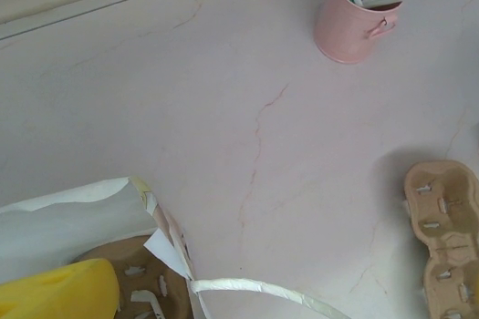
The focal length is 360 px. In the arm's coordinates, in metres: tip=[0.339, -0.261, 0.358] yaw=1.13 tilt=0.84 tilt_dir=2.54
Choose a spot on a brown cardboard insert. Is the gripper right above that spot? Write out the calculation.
Brown cardboard insert: pixel (131, 257)
Spot straight below the gripper: (267, 280)
Error right in the picture ≈ -0.115 m
Error up in the picture ≈ 0.025 m
Picture right, in the arm's axes = (cos(yaw), sin(yaw)) = (cos(1.13), sin(1.13)) = (0.427, 0.904)
Picture up, in the arm's axes = (-sin(yaw), cos(yaw)) = (-0.904, 0.427)
Move = error right * picture right + error up * picture up = -0.115 * (0.427, 0.904) + 0.025 * (-0.904, 0.427) = (-0.072, -0.093) m
New position = tip + move = (0.339, -0.261) + (-0.072, -0.093) = (0.267, -0.354) m
Distance to move = sqrt((-0.072)^2 + (-0.093)^2) = 0.118 m
Lined up (within 0.02 m)? 0.118 >= 0.02, so no
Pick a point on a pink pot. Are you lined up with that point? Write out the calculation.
Pink pot: pixel (353, 21)
Spot straight below the gripper: (267, 280)
Error right in the picture ≈ 0.120 m
Error up in the picture ≈ 0.301 m
Picture right, in the arm's axes = (cos(yaw), sin(yaw)) = (cos(1.13), sin(1.13)) = (0.427, 0.904)
Picture up, in the arm's axes = (-sin(yaw), cos(yaw)) = (-0.904, 0.427)
Move = error right * picture right + error up * picture up = 0.120 * (0.427, 0.904) + 0.301 * (-0.904, 0.427) = (-0.221, 0.237) m
New position = tip + move = (0.339, -0.261) + (-0.221, 0.237) = (0.118, -0.024) m
Distance to move = sqrt((-0.221)^2 + 0.237^2) = 0.324 m
Lined up (within 0.02 m)? 0.324 >= 0.02, so no
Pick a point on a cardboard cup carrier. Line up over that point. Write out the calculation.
Cardboard cup carrier: pixel (446, 240)
Spot straight below the gripper: (267, 280)
Error right in the picture ≈ 0.235 m
Error up in the picture ≈ 0.047 m
Picture right, in the arm's axes = (cos(yaw), sin(yaw)) = (cos(1.13), sin(1.13)) = (0.427, 0.904)
Picture up, in the arm's axes = (-sin(yaw), cos(yaw)) = (-0.904, 0.427)
Move = error right * picture right + error up * picture up = 0.235 * (0.427, 0.904) + 0.047 * (-0.904, 0.427) = (0.058, 0.233) m
New position = tip + move = (0.339, -0.261) + (0.058, 0.233) = (0.397, -0.028) m
Distance to move = sqrt(0.058^2 + 0.233^2) = 0.240 m
Lined up before moving (within 0.02 m)? 0.240 >= 0.02, so no
